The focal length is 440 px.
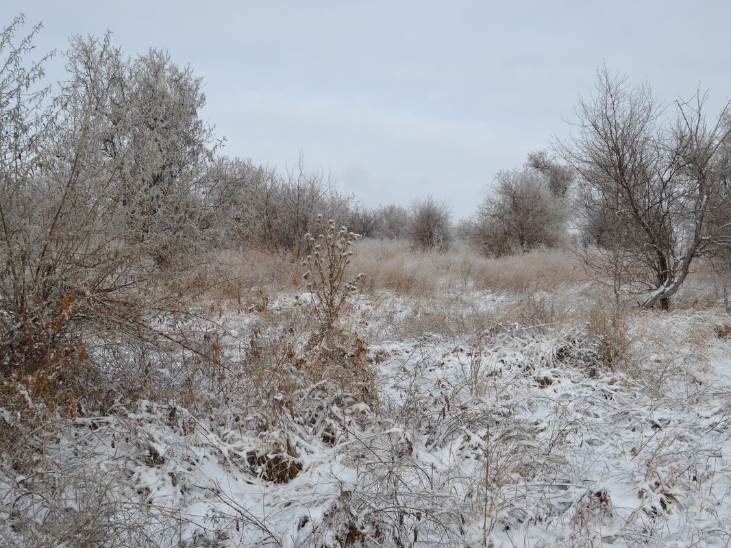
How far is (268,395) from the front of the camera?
289 cm

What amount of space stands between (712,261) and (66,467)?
1087cm

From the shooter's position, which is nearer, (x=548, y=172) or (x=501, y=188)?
(x=501, y=188)

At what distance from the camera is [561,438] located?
2.84 meters

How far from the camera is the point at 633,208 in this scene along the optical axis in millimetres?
6806

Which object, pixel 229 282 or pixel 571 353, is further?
pixel 229 282

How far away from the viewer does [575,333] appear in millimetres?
4691

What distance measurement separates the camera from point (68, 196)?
2654mm

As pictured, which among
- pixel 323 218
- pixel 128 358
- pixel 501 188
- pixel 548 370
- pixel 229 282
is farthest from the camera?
pixel 501 188

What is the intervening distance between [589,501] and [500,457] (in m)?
0.47

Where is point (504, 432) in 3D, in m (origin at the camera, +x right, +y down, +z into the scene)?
(0.89, 1.02, 2.82)

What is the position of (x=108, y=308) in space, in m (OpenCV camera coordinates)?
(-1.77, 0.24, 2.98)

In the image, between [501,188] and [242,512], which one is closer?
[242,512]

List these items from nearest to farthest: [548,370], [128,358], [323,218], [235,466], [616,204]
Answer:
[235,466] → [128,358] → [548,370] → [616,204] → [323,218]

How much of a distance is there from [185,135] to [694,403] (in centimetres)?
821

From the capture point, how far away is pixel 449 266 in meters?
10.5

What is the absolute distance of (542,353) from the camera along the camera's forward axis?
170 inches

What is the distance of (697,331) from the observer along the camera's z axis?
5185 millimetres

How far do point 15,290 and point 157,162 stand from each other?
120 centimetres

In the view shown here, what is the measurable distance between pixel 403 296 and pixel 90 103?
554cm

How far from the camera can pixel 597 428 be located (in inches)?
121

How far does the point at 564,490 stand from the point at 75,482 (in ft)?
7.87

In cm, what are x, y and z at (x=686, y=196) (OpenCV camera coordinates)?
(476, -115, 654)
